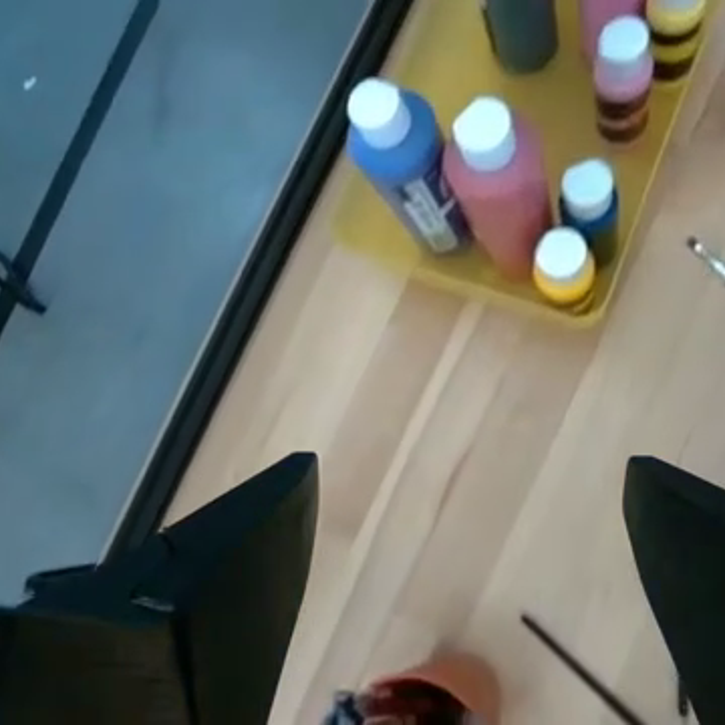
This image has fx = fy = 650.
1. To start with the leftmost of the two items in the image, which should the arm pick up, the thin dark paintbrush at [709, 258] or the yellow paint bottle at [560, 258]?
The yellow paint bottle.
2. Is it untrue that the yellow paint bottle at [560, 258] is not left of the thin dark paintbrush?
Yes.
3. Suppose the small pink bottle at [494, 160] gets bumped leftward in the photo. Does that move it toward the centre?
Yes.
